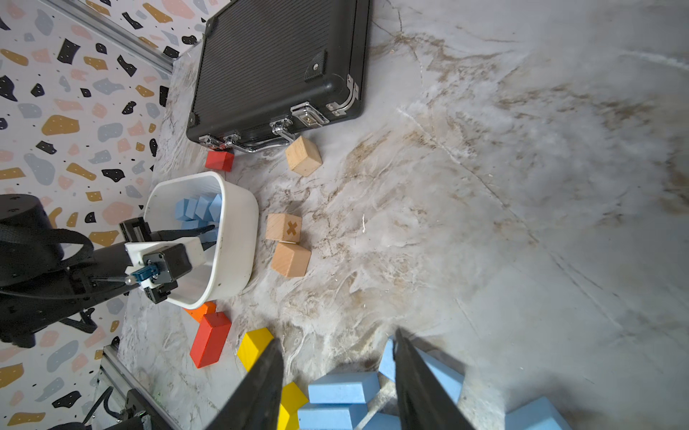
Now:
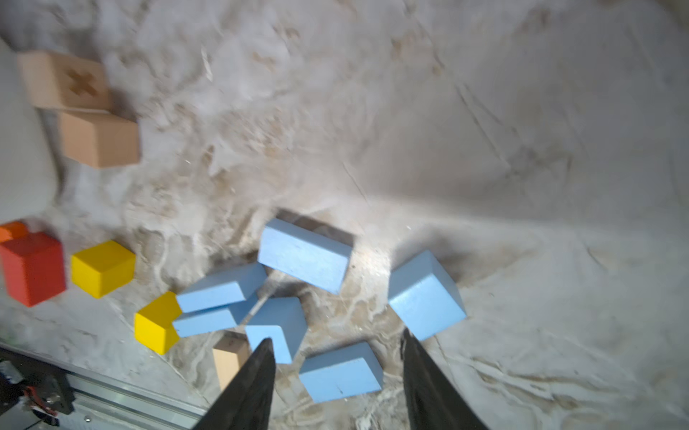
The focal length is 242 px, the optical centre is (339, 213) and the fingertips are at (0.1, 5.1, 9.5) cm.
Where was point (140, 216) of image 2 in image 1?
[291, 313]
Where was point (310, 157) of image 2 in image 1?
[428, 290]
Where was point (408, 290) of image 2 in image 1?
out of view
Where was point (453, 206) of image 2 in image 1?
[566, 355]
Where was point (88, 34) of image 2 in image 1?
[299, 203]
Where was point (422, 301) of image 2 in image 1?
out of view
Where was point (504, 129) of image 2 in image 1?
[606, 293]
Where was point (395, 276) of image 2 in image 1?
[511, 419]
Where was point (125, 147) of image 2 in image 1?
[301, 265]
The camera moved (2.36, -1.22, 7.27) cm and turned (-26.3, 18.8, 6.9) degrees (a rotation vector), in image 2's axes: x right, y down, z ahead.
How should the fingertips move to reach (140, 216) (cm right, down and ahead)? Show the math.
Same point in image 1: (291, 313)
Lens distortion: small
Corrected for the turn = (291, 313) rotated by (26.3, -18.8, -6.9) degrees = (213, 211)
Disparity in x = 213 - 140 = 73 px
Pixels from centre = 213 - 339 = -126 px
Depth = (focal length * move right - pixels from centre * move ahead) / disparity = (242 * 2.36 - (-126) * 7.27) / 73 = (571.12 - (-916.02)) / 73 = 1487.14 / 73 = 20.4 cm
Right of the camera = (x - centre x) * depth / focal length = (140 - 339) * 20.4 / 242 = -16.8 cm
Down from the camera = (y - centre y) * depth / focal length = (216 - 213) * 20.4 / 242 = 0.3 cm
From the fingertips = (right, down, depth) - fingertips = (-16.8, 0.3, 20.4) - (0.1, 5.1, 9.5) = (-16.9, -4.8, 10.9) cm
Is that point where the fingertips would close? no
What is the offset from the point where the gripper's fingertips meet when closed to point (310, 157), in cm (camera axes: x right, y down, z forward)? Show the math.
Same point in image 1: (428, 290)
Lens distortion: small
Corrected for the turn = (428, 290) rotated by (26.3, -18.8, -6.9) degrees = (344, 169)
Disparity in x = 344 - 310 = 34 px
Pixels from centre = 344 - 339 = 5 px
Depth = (focal length * move right - pixels from centre * move ahead) / disparity = (242 * 2.36 - 5 * 7.27) / 34 = (571.12 - 36.35) / 34 = 534.77 / 34 = 15.7 cm
Right of the camera: about -1.9 cm
Down from the camera: about -3.4 cm
From the fingertips = (right, down, depth) - fingertips = (-1.9, -3.4, 15.7) - (0.1, 5.1, 9.5) = (-2.0, -8.5, 6.2) cm
Is that point where the fingertips would close? no
